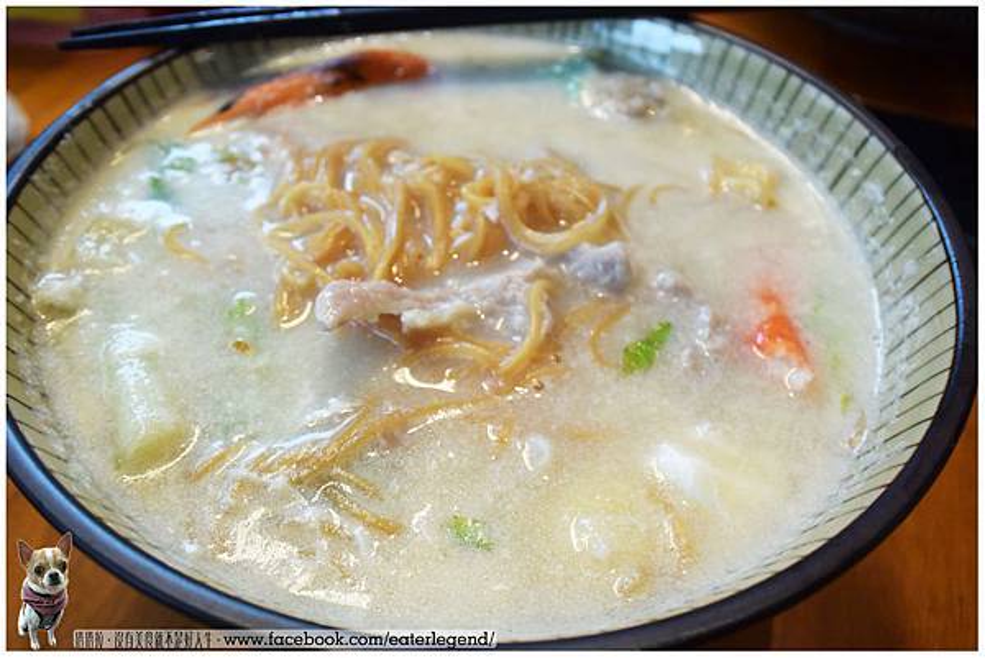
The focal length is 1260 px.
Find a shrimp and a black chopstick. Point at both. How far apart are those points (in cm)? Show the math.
Shrimp: at (322, 82), depth: about 32.9 cm
Black chopstick: at (330, 22), depth: about 32.2 cm
Gap in the image plane: about 1.4 cm
Depth gap = 32.9 - 32.2 = 0.7 cm
Distance = sqrt(gap in the image plane^2 + depth gap^2) = sqrt(1.4^2 + 0.7^2) = 1.6 cm
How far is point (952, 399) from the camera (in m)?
0.23
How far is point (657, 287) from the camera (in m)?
0.27
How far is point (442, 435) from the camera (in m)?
0.24
